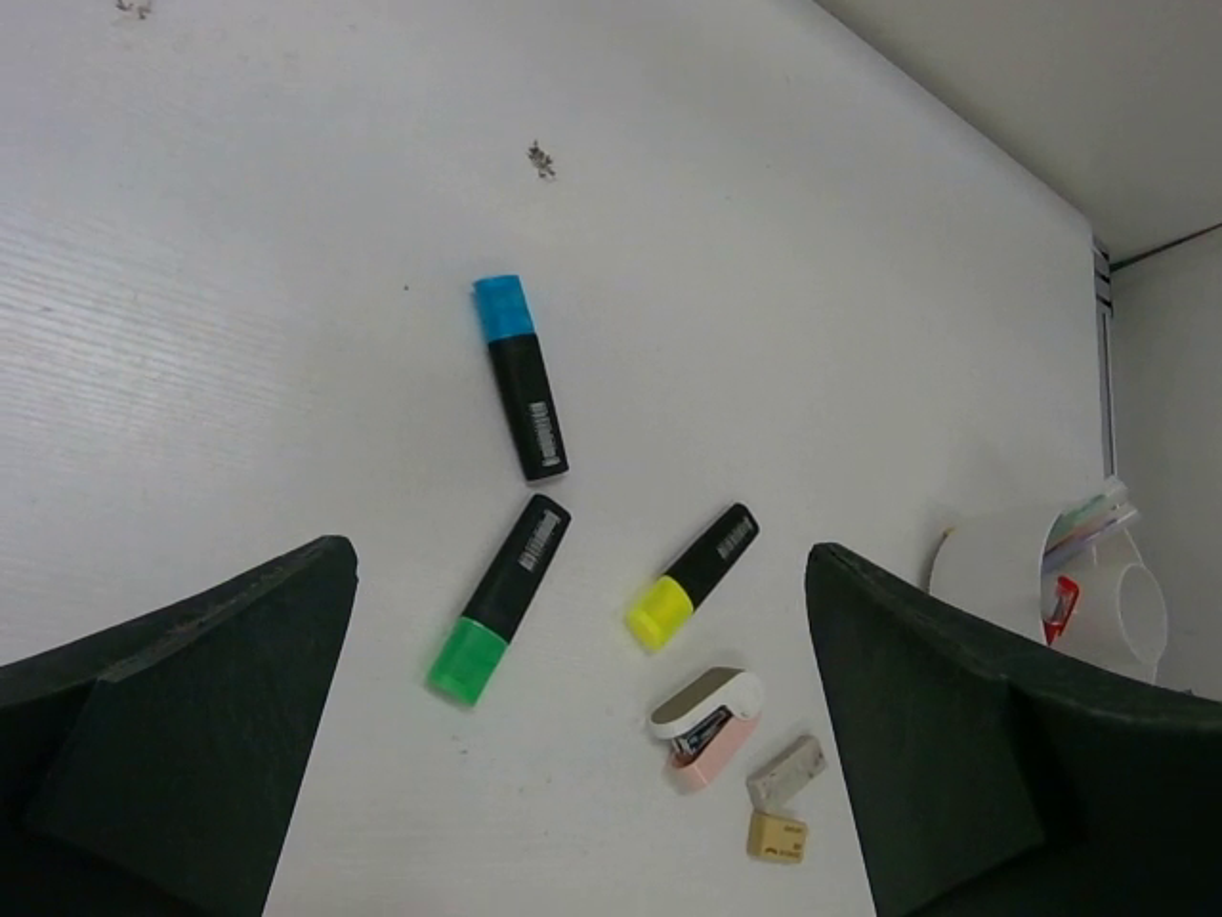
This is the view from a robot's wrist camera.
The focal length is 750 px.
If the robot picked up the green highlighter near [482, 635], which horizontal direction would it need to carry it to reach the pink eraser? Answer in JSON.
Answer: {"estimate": "right"}
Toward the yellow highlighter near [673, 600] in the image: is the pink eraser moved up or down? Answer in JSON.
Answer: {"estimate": "up"}
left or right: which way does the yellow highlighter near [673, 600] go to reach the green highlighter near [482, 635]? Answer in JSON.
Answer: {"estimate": "left"}
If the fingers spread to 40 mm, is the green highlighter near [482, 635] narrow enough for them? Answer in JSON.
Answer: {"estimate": true}
